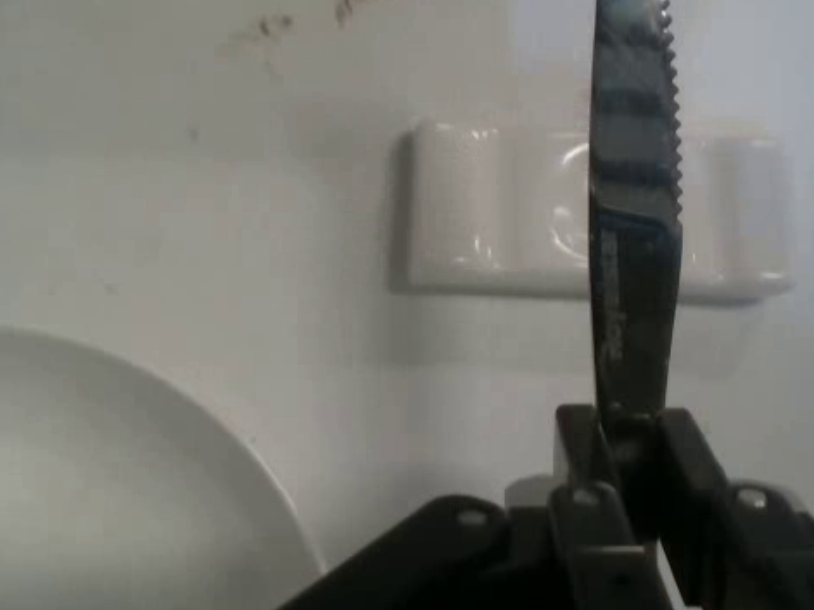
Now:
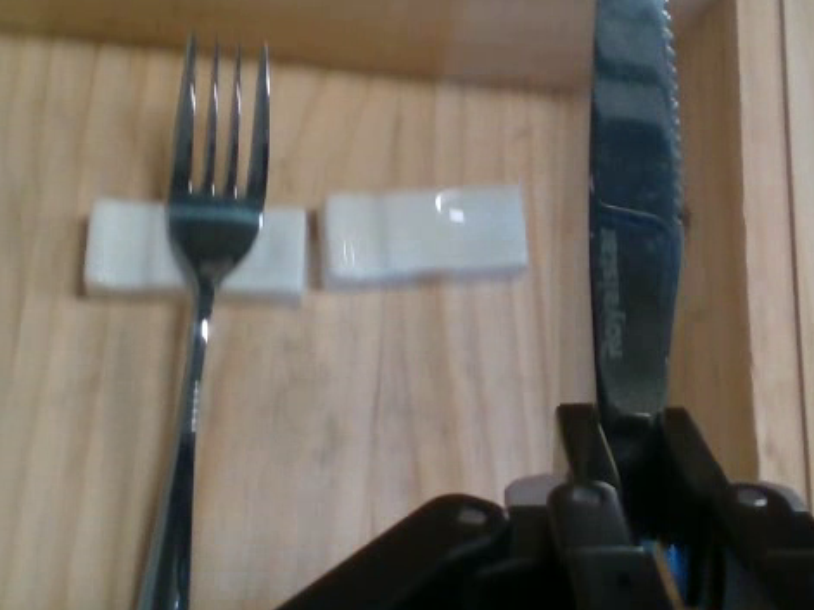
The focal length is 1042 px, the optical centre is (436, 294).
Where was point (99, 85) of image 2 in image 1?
out of view
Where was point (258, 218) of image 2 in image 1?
out of view
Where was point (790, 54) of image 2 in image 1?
out of view
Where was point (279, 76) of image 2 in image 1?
out of view
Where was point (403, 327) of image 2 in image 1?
out of view
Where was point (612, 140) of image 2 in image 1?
moved
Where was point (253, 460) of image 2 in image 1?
out of view
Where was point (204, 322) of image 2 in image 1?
out of view
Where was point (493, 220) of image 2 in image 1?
out of view
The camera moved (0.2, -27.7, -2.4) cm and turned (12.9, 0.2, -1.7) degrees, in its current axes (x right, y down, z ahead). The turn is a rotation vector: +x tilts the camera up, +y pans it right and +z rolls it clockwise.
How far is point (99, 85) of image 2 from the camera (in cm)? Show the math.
Match in image 1: out of view, so can't triangulate
Depth by eye ~ 39.5 cm
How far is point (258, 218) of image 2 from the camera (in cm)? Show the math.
Match in image 1: out of view, so can't triangulate
Depth by eye ~ 36.8 cm
